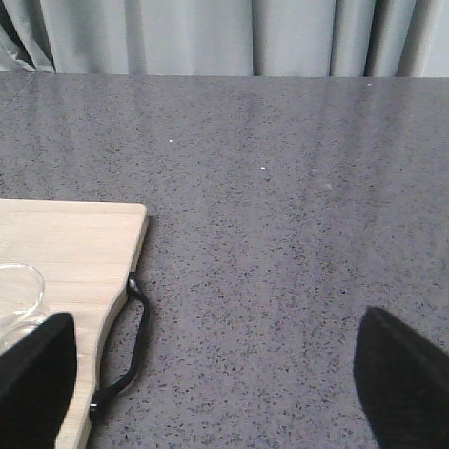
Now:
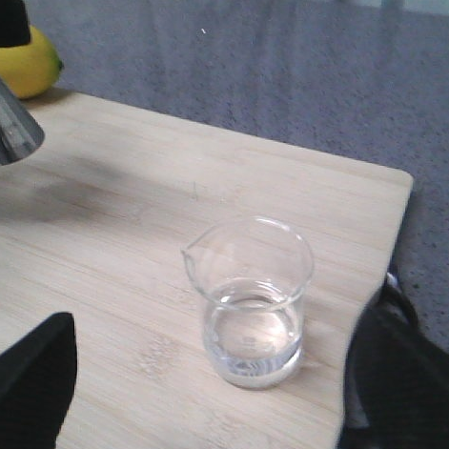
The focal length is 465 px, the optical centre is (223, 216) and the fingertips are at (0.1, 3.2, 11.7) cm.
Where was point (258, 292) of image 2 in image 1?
[25, 318]
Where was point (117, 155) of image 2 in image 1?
out of view
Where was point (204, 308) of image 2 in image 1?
out of view
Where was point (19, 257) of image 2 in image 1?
out of view
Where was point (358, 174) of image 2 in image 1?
[107, 213]
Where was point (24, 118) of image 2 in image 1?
out of view
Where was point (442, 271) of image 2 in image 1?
[171, 267]
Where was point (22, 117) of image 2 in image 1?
out of view
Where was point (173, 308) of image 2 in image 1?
out of view
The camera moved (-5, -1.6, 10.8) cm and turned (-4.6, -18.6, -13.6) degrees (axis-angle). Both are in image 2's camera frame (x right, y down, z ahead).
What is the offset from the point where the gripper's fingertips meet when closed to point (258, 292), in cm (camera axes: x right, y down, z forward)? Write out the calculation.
In image 1: (25, 318)
Lens distortion: small
Corrected for the turn = (25, 318) rotated by (4.6, 18.6, 13.6) degrees = (175, 245)
Disparity in x = 175 − 258 = -83 px
Pixels from centre = 175 − 223 = -48 px
Depth = (focal length × move right − pixels from centre × move ahead) / disparity = (465 × (-5) − (-48) × 10.8) / (-83) = (-2325 − (-518.4)) / (-83) = -1806.6 / (-83) = 21.8 cm
Right of the camera = (x − centre x) × depth / focal length = (258 − 223) × 21.8 / 465 = 1.6 cm
Down from the camera = (y − centre y) × depth / focal length = (292 − 216) × 21.8 / 465 = 3.6 cm
Offset = (right, down, depth) − fingertips = (1.6, 3.6, 21.8) − (0.1, 3.2, 11.7) = (1.5, 0.4, 10.1) cm
Between the fingers? no
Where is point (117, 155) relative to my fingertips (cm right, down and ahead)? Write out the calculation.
In image 1: out of view, so can't triangulate
Estimated depth ≈ 33.6 cm
Right of the camera = (x − centre x) × depth / focal length = (117 − 223) × 33.6 / 465 = -7.7 cm
Down from the camera = (y − centre y) × depth / focal length = (155 − 216) × 33.6 / 465 = -4.4 cm
Offset = (right, down, depth) − fingertips = (-7.7, -4.4, 33.6) − (0.1, 3.2, 11.7) = (-7.8, -7.6, 21.9) cm
Between the fingers? no
